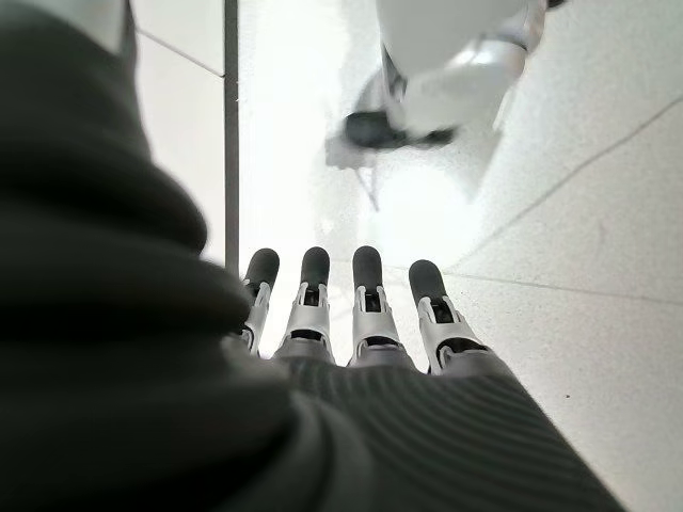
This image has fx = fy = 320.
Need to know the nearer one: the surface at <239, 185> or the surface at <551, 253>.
the surface at <551, 253>
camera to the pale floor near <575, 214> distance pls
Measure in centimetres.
roughly 45.2 cm
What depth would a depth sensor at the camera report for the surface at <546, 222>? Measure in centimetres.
roughly 46.4 cm
